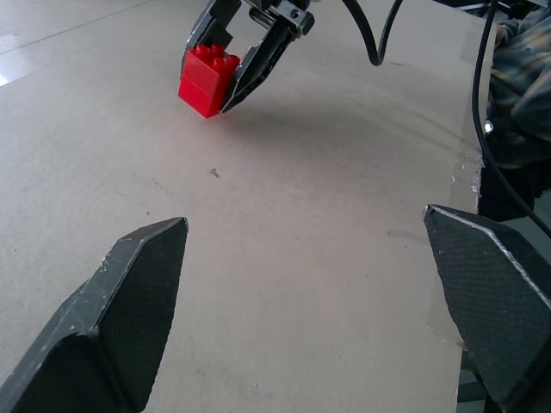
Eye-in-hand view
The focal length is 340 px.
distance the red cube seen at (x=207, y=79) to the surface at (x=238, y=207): 9.9 centimeters
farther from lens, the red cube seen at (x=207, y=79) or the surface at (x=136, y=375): the red cube seen at (x=207, y=79)
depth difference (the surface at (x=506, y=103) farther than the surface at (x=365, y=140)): 55.6 centimeters
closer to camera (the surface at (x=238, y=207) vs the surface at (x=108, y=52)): the surface at (x=238, y=207)
